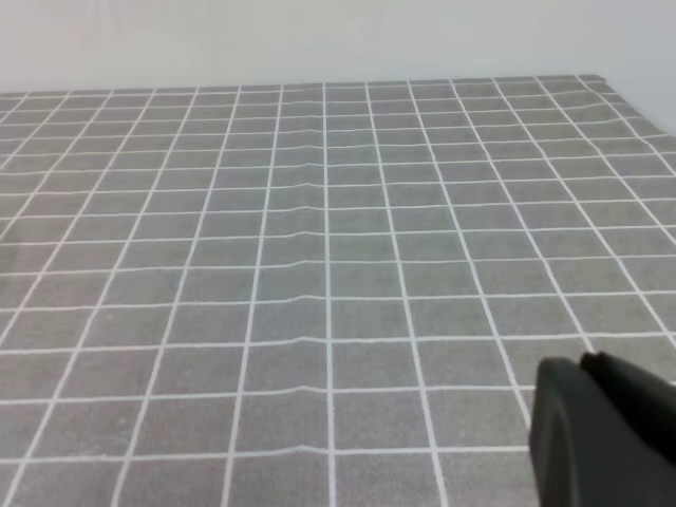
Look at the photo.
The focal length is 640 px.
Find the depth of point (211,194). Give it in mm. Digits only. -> 591
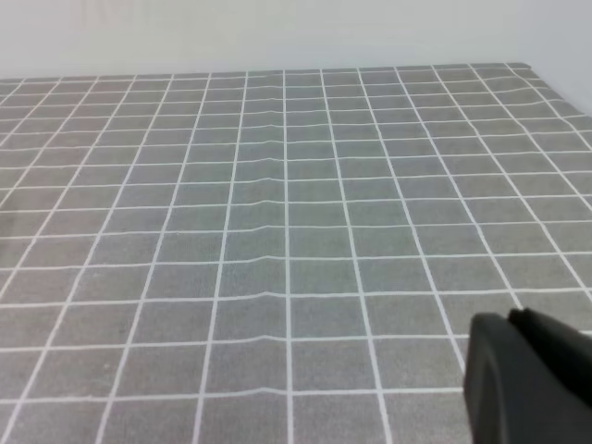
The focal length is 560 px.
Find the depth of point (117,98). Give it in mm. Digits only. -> 759
